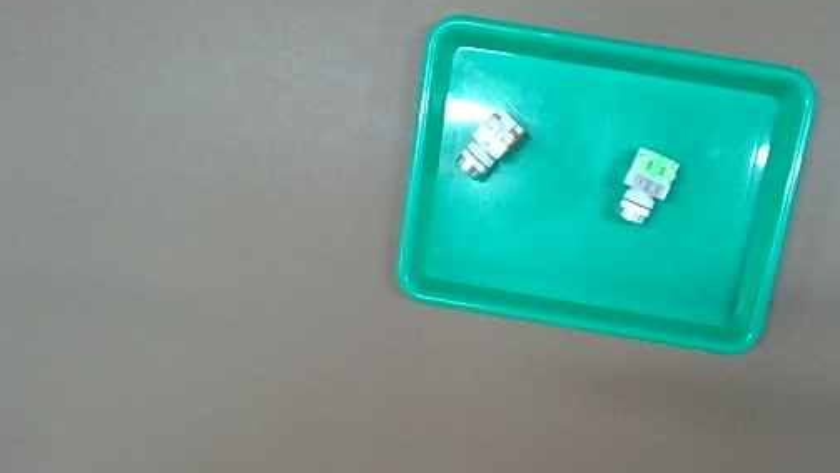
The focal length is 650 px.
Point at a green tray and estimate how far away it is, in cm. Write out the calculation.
Location: (530, 243)
Edge pixels: (413, 155), (789, 215)
Size in the image = sqrt((789 - 413)**2 + (215 - 155)**2) = 381 px
Physical size ~ 33.6 cm
Distance from the camera = focal length * physical size / size in the image = 650 * 33.6 / 381 = 57.3 cm
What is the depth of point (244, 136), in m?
0.601
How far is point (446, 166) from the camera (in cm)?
59.7
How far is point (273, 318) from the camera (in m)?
0.634
